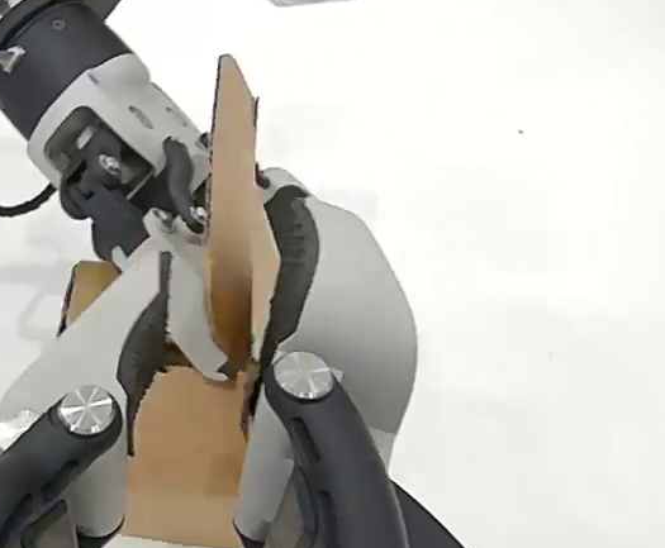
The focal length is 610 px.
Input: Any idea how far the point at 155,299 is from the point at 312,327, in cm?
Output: Best guess: 3.0 centimeters.
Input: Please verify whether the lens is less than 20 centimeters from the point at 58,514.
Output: Yes
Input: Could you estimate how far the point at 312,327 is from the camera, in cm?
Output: I'd estimate 10.2 centimeters.
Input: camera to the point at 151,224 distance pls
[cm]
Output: Close to 17.8 centimeters.
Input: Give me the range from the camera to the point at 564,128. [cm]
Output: The point at 564,128 sits about 36.5 centimeters away.
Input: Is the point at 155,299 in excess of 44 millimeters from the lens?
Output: Yes
